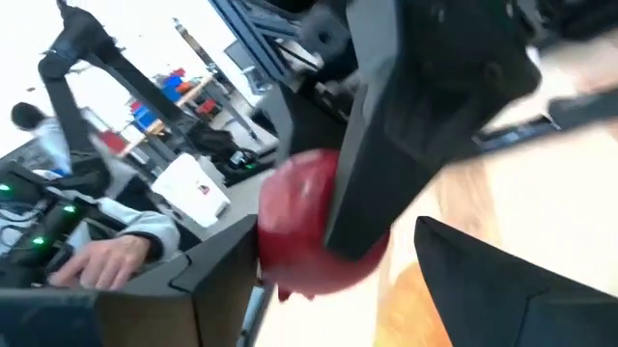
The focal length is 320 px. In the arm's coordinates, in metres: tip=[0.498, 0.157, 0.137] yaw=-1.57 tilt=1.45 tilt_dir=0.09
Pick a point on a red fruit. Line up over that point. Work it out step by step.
Red fruit: at (300, 231)
Going straight down, the gripper lands: below the picture
Offset right in the picture ≈ -0.004 m
Offset up in the picture ≈ -0.016 m (measured parallel to the ground, though from here the point appears above the landing spot)
Picture right, in the arm's axes = (cos(yaw), sin(yaw)) = (cos(-1.57), sin(-1.57)) = (0.001, -1.000)
Picture up, in the arm's axes = (-sin(yaw), cos(yaw)) = (1.000, 0.001)
Move = offset right · picture right + offset up · picture up = -0.004 · (0.001, -1.000) + (-0.016) · (1.000, 0.001) = (-0.016, 0.004) m
Target = tip + move = (0.498, 0.157) + (-0.016, 0.004) = (0.482, 0.161) m
Distance to move = √((-0.016)² + 0.004²) = 0.016 m
Lined up before the move (within 0.02 m)? 0.016 < 0.02, so yes
